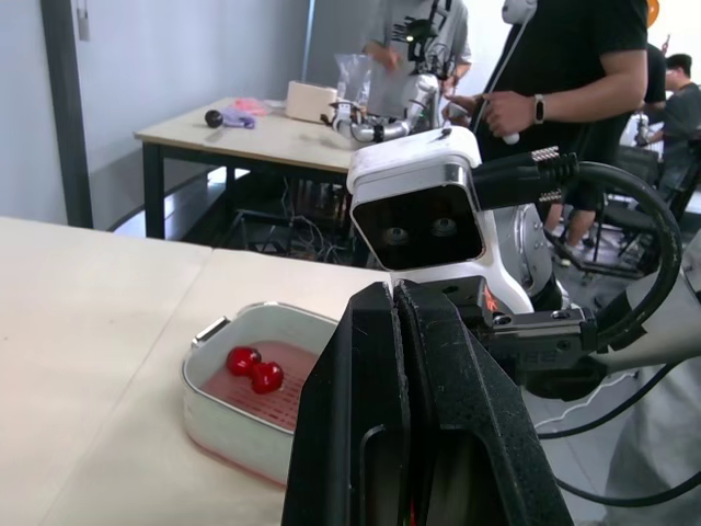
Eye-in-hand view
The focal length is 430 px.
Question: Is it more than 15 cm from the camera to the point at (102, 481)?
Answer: yep

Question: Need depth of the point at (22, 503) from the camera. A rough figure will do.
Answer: 30 cm.

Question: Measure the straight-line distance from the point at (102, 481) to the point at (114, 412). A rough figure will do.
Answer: roughly 7 cm

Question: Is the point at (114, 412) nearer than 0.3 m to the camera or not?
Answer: nope

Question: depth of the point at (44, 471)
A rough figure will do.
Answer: The camera is 32 cm from the point at (44, 471).

